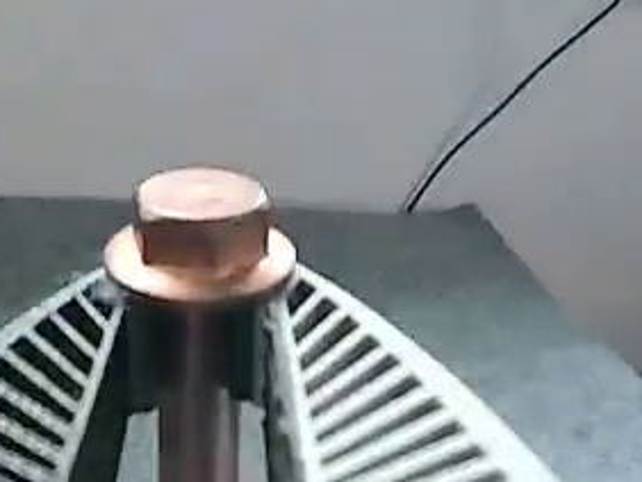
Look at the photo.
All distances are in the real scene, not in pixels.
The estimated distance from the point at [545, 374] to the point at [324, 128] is 211mm.
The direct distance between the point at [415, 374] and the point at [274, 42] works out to 524mm.
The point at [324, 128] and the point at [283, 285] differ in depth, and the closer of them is the point at [283, 285].
